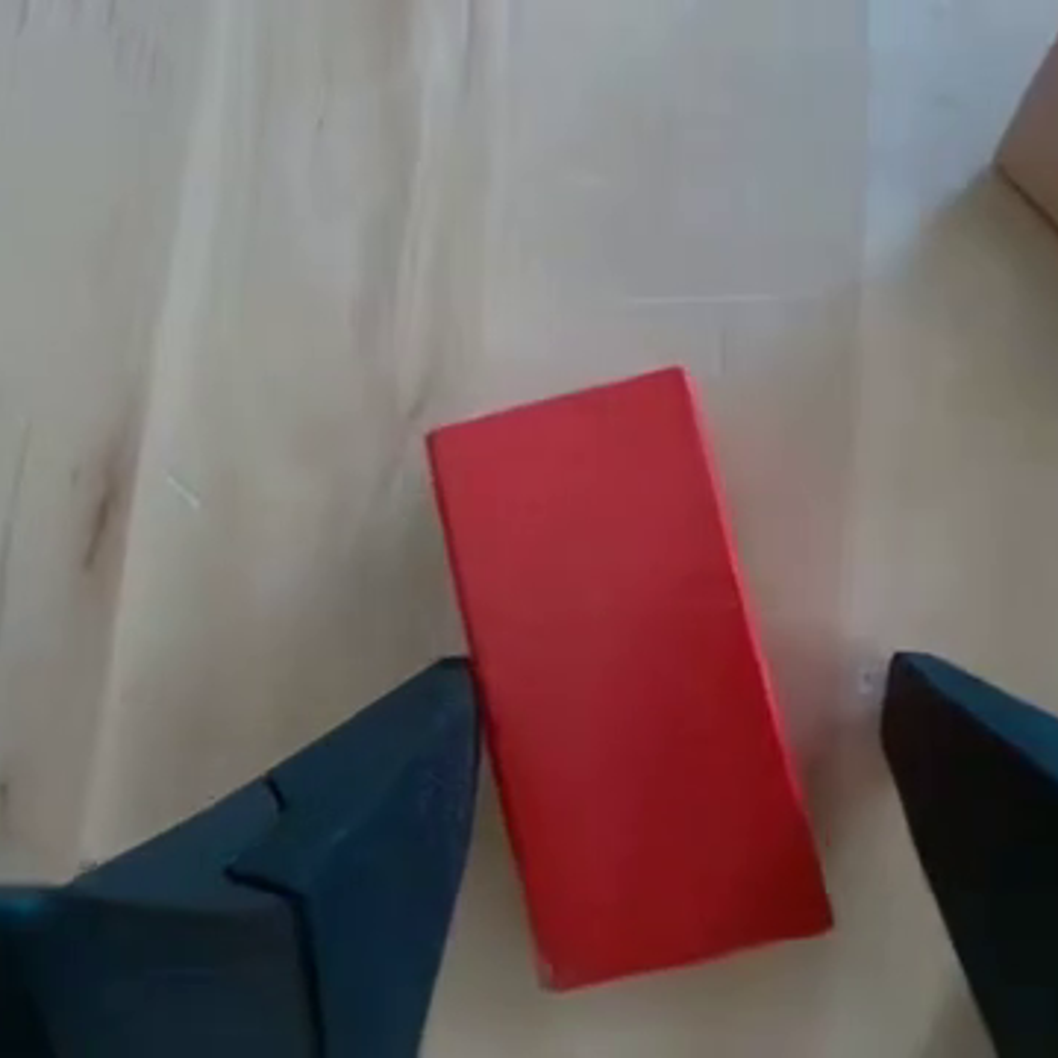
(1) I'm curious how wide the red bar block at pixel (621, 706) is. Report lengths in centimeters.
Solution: About 2.9 cm.
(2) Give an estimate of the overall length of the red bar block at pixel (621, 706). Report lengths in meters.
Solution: About 0.059 m.
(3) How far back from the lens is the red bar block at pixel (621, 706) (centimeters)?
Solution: About 9.8 cm.
